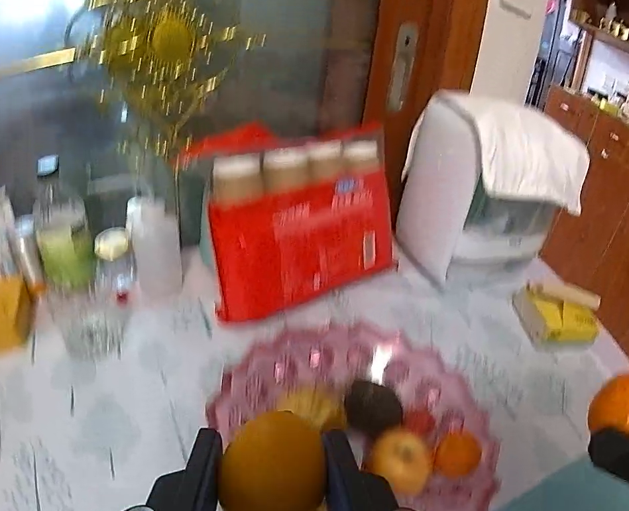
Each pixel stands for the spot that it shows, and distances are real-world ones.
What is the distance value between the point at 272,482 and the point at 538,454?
461mm

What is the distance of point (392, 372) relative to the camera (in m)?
0.427

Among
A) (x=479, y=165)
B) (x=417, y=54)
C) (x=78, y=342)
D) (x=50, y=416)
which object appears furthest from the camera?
(x=417, y=54)

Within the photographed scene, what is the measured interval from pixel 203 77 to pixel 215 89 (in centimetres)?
2.6

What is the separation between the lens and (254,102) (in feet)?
1.896

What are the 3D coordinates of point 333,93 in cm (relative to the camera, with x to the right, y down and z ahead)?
(3.6, -26.3, 62.1)

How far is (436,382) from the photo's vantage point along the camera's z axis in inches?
16.08

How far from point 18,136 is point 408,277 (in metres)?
0.629

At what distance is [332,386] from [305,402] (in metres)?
0.082

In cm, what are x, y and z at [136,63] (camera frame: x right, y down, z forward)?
(-22.3, -27.0, 47.0)

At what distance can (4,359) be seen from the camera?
393 millimetres

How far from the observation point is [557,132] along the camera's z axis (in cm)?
56.1

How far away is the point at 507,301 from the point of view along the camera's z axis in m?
0.641

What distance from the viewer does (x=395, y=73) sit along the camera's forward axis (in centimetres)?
60.5

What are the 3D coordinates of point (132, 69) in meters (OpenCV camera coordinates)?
(-0.230, -0.263, 0.473)

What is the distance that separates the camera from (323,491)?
9.8cm

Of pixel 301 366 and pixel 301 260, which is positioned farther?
pixel 301 260

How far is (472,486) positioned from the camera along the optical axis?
12.09 inches

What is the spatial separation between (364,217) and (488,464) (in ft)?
1.157

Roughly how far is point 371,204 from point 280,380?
0.925 feet

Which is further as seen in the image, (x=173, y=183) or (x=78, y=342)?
(x=173, y=183)

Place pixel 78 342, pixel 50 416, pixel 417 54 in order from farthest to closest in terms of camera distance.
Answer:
pixel 417 54
pixel 78 342
pixel 50 416

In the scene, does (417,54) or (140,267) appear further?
(417,54)
